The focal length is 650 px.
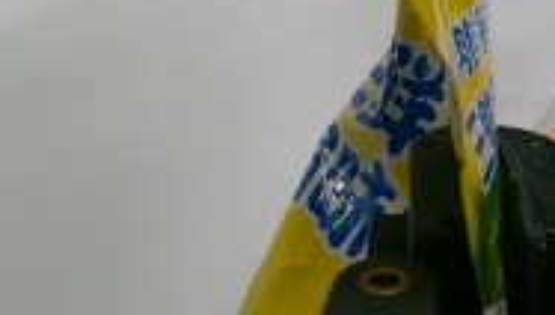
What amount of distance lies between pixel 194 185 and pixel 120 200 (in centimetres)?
2.7

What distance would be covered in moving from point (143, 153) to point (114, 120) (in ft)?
0.06

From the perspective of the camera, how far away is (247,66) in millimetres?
299

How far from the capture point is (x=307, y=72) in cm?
30.4

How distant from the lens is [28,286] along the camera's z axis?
230 mm

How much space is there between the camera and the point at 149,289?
0.24 meters

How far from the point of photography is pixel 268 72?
0.30m

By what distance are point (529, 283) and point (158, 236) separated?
187 mm

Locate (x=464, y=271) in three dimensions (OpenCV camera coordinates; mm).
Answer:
(24, 15, 79)

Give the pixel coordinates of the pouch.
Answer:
[411, 114]

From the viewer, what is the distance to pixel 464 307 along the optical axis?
7.9cm

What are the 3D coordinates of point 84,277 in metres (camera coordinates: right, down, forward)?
(-0.063, 0.041, 0.235)

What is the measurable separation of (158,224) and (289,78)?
9.2 cm

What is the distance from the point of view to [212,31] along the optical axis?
1.003 feet

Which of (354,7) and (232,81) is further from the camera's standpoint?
(354,7)

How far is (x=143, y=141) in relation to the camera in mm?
269

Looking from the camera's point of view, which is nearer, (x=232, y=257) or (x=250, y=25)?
(x=232, y=257)
